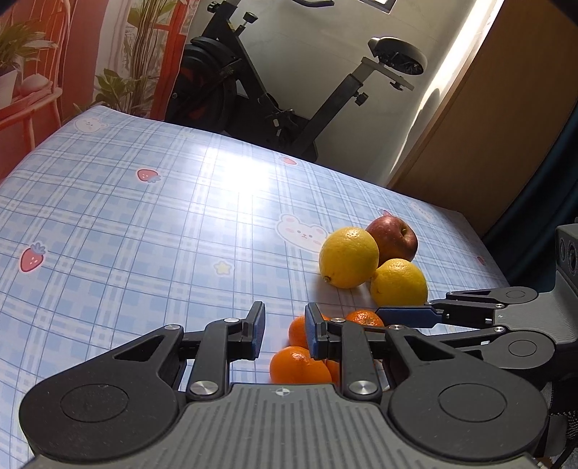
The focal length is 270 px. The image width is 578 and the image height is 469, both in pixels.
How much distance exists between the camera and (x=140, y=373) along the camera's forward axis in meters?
0.060

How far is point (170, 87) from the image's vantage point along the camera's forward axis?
851 millimetres

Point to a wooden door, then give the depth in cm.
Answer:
(487,126), 46.8 cm

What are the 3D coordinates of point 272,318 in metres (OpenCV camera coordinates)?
(-0.009, 0.059, 0.214)

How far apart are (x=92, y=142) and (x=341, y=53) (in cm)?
111.0

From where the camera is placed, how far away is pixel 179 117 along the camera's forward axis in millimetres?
1015

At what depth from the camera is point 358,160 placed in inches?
50.09

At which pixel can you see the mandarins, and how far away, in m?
(300, 366), 0.159 m

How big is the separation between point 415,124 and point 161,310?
0.884 m

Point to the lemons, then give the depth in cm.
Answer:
[348, 255], 23.3 cm

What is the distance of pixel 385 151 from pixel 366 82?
33.4 cm

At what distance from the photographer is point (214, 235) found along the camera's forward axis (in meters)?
0.251

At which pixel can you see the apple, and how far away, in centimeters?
(394, 238), 27.0 centimeters

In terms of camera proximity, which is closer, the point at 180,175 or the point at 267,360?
the point at 267,360

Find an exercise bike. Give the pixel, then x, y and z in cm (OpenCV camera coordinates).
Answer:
[250, 75], at (-12.2, -63.5, 86.8)

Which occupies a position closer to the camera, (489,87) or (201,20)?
(489,87)

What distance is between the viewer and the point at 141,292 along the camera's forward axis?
183 millimetres

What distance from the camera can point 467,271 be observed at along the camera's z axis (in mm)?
406

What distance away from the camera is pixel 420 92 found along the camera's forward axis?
33.56 inches

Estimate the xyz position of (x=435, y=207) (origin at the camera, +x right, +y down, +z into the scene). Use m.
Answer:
(0.356, -0.086, 0.558)

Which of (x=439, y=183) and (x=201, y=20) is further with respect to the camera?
(x=201, y=20)
